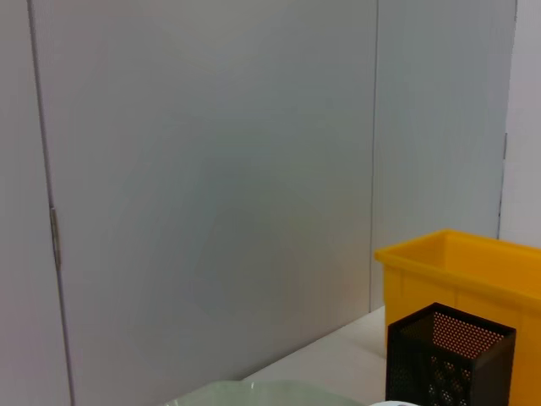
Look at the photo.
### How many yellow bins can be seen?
There is one yellow bin.

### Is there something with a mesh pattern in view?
Yes, there is a container with a mesh pattern on the right.

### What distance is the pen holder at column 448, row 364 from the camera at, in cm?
37.5 cm

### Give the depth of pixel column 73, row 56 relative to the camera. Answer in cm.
37.4 cm

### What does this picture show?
A black mesh holder stands in front of a yellow plastic bin on a white surface, with pale green and white objects partly visible at the bottom edge and plain grey panels behind.

